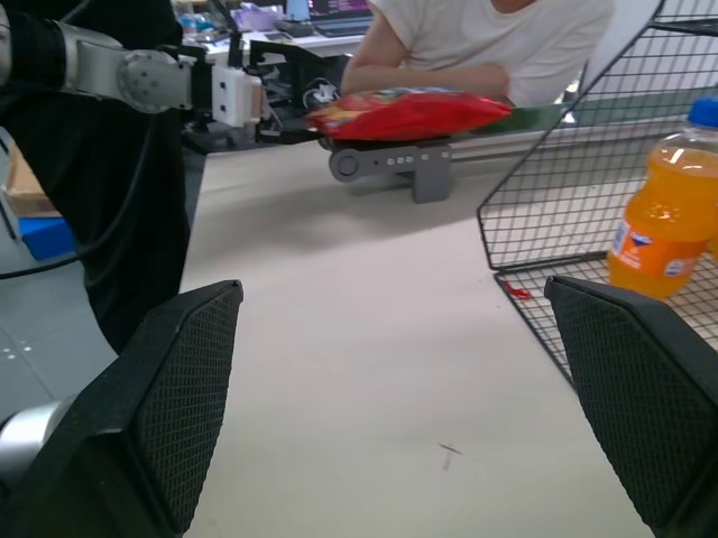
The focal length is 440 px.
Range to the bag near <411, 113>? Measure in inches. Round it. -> Approximately 18 inches
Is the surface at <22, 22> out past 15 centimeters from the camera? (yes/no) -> Yes
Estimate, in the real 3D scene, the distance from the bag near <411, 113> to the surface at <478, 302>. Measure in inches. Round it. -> Approximately 8 inches
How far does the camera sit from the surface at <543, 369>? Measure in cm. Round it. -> Approximately 31 centimeters
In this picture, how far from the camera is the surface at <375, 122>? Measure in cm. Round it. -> Approximately 45 centimeters
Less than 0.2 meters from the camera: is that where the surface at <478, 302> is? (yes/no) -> No
